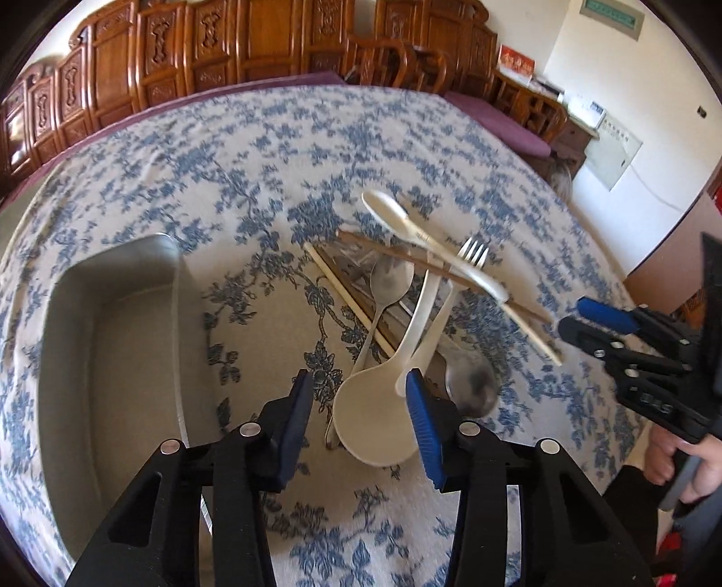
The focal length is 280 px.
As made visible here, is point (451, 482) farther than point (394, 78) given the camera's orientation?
No

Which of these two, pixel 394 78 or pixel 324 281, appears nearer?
pixel 324 281

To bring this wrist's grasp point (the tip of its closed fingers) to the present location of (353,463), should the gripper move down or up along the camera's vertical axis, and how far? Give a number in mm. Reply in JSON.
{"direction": "down", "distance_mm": 56}

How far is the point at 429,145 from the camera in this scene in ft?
1.180

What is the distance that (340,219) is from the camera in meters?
0.241

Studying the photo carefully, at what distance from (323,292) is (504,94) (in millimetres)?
1551

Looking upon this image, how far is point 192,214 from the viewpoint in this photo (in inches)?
8.75

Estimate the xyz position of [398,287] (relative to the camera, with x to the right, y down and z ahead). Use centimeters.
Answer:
(2.8, -1.4, 20.3)

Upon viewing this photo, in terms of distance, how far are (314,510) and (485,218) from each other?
0.313 metres

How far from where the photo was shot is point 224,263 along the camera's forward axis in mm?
199

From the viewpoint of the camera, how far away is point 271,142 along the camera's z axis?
0.303 meters

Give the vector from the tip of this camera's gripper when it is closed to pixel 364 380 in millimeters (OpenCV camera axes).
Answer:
(2, 8, 27)

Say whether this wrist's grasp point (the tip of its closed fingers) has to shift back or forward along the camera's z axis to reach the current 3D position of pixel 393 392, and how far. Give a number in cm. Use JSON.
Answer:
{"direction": "forward", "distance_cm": 2.8}

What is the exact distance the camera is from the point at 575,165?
1151 millimetres

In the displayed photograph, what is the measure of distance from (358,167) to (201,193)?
0.176m

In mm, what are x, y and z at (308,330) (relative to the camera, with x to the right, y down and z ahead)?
(-34, 15, 183)

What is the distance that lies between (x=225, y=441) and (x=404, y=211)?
23.1 cm

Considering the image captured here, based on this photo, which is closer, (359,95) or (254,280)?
(254,280)

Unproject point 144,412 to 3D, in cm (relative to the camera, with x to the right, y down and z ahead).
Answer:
(-14.1, 6.9, 13.1)

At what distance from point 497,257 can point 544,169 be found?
3.641 feet

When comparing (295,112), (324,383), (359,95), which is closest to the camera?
(324,383)

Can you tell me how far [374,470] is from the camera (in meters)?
0.143

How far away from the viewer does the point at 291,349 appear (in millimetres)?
174

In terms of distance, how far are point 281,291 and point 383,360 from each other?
0.087m

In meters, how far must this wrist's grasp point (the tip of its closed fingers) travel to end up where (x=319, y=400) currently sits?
0.045

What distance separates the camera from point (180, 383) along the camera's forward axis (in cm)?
10.1

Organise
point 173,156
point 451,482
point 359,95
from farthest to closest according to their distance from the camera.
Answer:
point 359,95, point 173,156, point 451,482
